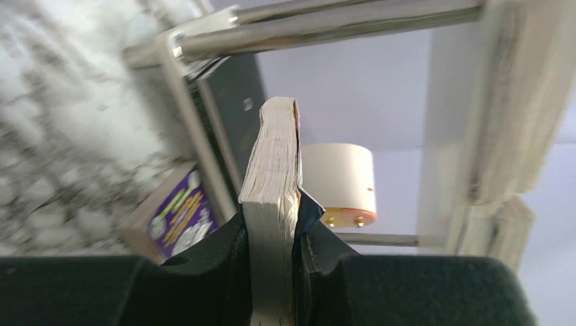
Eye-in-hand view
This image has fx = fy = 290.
| point 331,132 camera distance | 35.5 inches |
| sensor-to-point 119,71 distance | 11.9 inches |
| true distance point 331,132 to point 481,216 | 23.8 inches |
| viewer distance to point 481,216 | 12.8 inches |
